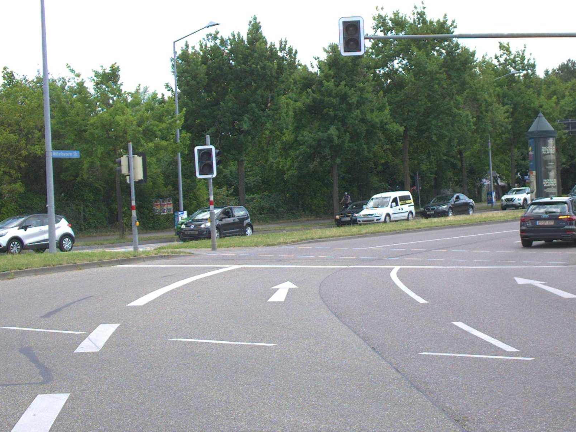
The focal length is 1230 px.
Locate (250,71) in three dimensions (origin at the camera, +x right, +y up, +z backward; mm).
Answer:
(-1914, 7261, -62461)

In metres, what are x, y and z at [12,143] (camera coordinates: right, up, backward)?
(-12.74, 3.32, -57.07)

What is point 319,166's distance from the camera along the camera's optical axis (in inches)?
3085

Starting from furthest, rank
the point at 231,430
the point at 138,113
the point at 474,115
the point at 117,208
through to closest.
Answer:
the point at 474,115 > the point at 117,208 > the point at 138,113 > the point at 231,430

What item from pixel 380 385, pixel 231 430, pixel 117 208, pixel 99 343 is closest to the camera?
pixel 231 430

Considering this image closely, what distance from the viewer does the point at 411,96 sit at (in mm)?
77730

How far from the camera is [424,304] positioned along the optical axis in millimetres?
17292

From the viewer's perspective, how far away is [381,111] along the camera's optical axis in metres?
73.4

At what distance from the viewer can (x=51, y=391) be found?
9.93m

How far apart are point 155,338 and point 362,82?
60295 millimetres

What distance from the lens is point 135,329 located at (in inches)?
584

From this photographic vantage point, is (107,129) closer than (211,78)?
Yes

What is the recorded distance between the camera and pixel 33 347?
43.1 feet

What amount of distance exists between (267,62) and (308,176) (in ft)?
57.1

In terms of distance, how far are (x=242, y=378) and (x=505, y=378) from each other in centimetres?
220

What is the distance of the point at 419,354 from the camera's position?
38.5ft

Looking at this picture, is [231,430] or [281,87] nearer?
[231,430]

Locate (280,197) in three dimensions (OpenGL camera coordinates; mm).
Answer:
(-457, 1172, -77404)

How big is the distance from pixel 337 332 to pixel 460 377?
384 centimetres

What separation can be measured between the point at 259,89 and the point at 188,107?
5.96 meters

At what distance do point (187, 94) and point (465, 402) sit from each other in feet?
172

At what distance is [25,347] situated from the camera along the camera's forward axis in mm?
13318

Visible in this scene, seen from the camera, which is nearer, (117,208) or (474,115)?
(117,208)
